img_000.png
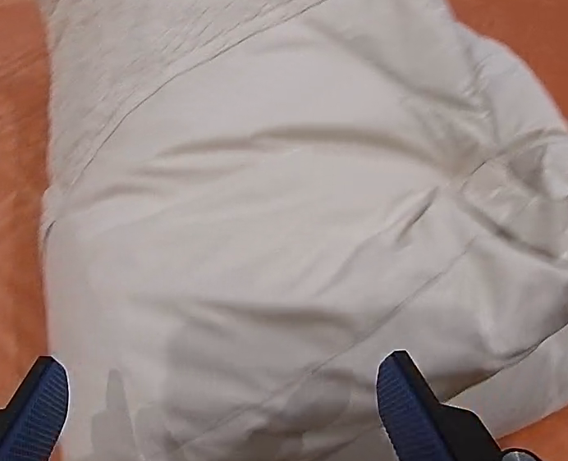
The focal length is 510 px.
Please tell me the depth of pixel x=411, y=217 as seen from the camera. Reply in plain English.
Seen from the camera, pixel x=411, y=217 lies at a depth of 16.0 centimetres.
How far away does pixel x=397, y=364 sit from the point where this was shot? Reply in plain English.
The distance from the camera to pixel x=397, y=364 is 10.8 centimetres.
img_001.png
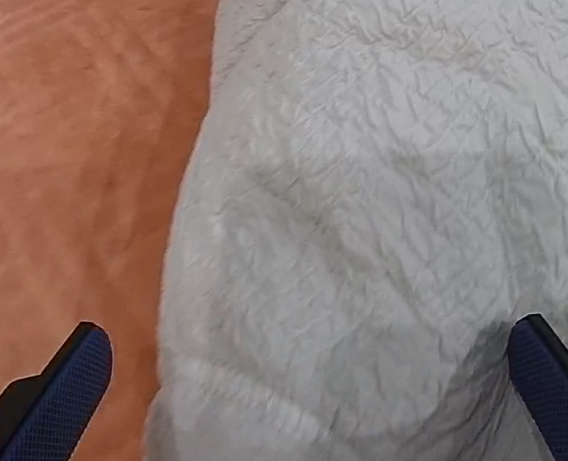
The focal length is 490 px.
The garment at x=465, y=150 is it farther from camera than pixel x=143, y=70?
no
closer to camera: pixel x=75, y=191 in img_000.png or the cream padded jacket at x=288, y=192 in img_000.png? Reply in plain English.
Between the cream padded jacket at x=288, y=192 in img_000.png and pixel x=75, y=191 in img_000.png, the nearer to the camera turns out to be the cream padded jacket at x=288, y=192 in img_000.png.
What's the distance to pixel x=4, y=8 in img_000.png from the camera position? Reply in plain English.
Pixel x=4, y=8 in img_000.png sits 52.9 centimetres from the camera.
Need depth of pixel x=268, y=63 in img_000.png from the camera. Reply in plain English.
The distance from the camera to pixel x=268, y=63 in img_000.png is 19.6 centimetres.
